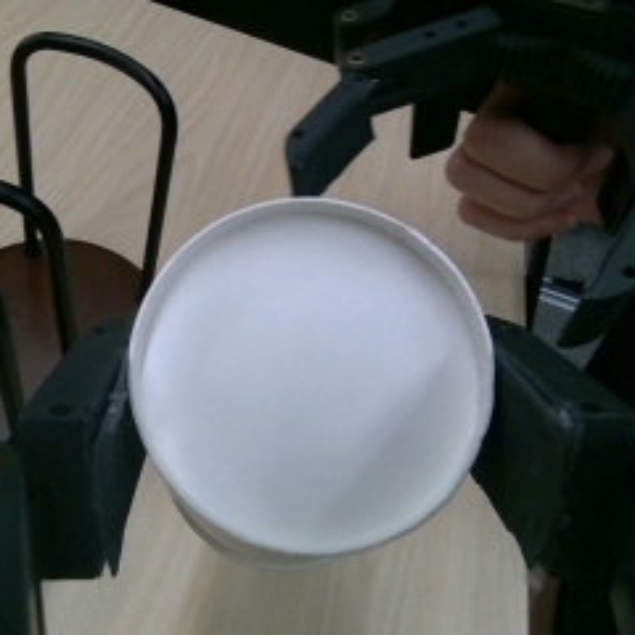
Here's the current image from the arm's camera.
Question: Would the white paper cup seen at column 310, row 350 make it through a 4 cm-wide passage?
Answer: No.

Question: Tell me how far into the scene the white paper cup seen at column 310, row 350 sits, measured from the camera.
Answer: The white paper cup seen at column 310, row 350 sits about 8 cm away.

